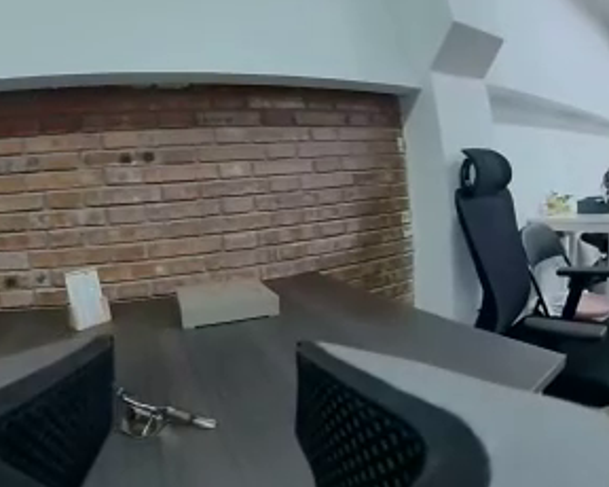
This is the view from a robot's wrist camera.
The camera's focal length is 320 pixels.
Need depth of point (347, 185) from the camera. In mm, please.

around 1229 mm

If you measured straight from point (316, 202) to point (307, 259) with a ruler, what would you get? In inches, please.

around 8.1 in

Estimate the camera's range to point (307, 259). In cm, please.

around 116.7 cm

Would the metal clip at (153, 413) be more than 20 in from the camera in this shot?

no

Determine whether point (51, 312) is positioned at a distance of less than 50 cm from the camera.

no

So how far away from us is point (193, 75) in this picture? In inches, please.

around 31.3 in

